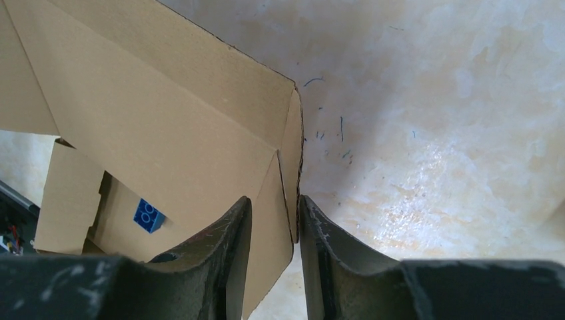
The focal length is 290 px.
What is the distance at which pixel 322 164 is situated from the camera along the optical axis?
300 mm

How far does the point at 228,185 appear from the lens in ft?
0.70

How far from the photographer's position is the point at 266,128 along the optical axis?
0.524ft

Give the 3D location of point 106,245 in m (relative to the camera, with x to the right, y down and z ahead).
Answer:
(-0.272, 0.129, 0.440)

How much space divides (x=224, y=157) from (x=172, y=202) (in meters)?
0.11

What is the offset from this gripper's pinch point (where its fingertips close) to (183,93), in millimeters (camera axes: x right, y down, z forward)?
(-58, -63, 30)

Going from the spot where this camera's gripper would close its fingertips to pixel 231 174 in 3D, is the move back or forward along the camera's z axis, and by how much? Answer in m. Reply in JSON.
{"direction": "forward", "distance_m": 0.056}

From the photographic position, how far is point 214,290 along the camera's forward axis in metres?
0.07

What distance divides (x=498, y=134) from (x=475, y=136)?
0.02 m

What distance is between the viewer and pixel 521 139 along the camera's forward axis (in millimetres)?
238

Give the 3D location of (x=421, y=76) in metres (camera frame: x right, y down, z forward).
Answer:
(0.122, -0.076, 0.253)

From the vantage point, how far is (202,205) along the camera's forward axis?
0.25 m

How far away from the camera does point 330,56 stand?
274 millimetres

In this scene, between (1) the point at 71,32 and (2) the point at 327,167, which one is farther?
(2) the point at 327,167

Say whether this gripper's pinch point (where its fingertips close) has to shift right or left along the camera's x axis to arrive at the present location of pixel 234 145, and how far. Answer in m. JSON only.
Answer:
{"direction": "left", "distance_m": 0.027}

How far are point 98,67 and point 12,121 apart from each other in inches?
6.80

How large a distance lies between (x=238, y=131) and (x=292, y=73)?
14.0 centimetres

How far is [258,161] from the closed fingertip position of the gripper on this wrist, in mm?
40

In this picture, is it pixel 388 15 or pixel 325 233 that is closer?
pixel 325 233

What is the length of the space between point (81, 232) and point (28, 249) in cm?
19.1

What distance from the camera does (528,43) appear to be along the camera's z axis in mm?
223

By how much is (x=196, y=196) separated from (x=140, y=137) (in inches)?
2.68

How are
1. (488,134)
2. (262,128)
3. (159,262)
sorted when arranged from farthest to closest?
(488,134)
(262,128)
(159,262)

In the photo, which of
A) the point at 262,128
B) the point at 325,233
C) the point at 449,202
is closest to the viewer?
the point at 325,233

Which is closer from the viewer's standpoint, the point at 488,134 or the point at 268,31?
the point at 488,134

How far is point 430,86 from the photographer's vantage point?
0.25 metres

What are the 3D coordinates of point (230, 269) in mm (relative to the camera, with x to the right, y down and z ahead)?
(-15, 32, 85)
